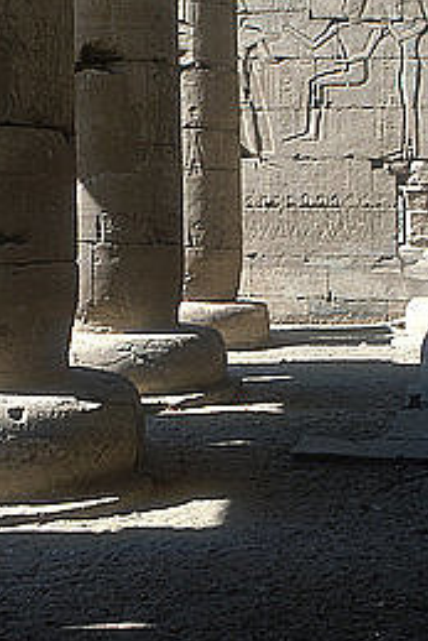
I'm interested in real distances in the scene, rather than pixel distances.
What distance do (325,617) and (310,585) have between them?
36 centimetres

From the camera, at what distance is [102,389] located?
5.99 m

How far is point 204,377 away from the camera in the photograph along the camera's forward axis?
342 inches

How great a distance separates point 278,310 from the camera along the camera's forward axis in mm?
16971

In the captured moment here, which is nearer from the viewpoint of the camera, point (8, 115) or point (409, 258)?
point (8, 115)

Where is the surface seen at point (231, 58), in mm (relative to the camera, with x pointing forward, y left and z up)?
(12175, -196, 2905)

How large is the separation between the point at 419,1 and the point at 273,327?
18.5 feet

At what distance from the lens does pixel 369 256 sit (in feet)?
55.9

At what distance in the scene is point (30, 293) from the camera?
5.75 meters

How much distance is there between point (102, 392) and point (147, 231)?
2882mm

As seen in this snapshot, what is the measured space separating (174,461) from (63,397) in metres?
1.26

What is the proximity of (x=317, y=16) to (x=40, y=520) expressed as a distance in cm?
1332

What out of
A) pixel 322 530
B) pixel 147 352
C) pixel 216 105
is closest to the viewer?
pixel 322 530

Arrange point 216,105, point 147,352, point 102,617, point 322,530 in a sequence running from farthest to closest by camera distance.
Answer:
point 216,105 → point 147,352 → point 322,530 → point 102,617

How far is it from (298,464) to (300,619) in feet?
8.90

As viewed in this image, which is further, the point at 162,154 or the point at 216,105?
the point at 216,105

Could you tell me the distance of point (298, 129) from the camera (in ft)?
56.4

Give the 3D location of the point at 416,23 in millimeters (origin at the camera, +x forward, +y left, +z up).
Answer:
(16896, -3108, 4542)

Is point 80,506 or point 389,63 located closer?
point 80,506

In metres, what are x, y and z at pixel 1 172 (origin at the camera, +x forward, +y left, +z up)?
(5.56, 1.08, 0.75)

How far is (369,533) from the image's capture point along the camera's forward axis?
5285 millimetres

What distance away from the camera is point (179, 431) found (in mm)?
7607

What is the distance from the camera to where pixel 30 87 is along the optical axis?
18.5 ft
